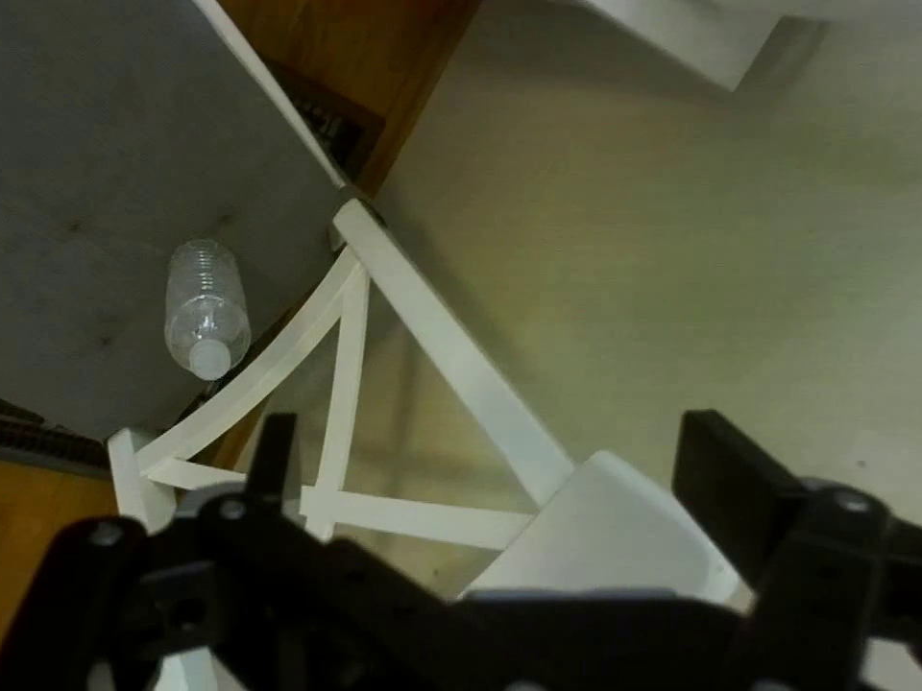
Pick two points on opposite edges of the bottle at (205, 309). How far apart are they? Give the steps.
Real size ~ 5.7 cm
Edges: (166, 309), (245, 309)
Apparent size = 245 - 166 = 79 px
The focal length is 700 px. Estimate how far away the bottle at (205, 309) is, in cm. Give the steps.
Distance from the camera = focal length * real size / apparent size = 700 * 5.7 / 79 = 50.5 cm
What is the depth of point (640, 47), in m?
0.70
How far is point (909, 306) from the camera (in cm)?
42.1
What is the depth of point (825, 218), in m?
0.48
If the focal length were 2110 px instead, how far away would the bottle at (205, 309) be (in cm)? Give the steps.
Distance from the camera = focal length * real size / apparent size = 2110 * 5.7 / 79 = 152.2 cm
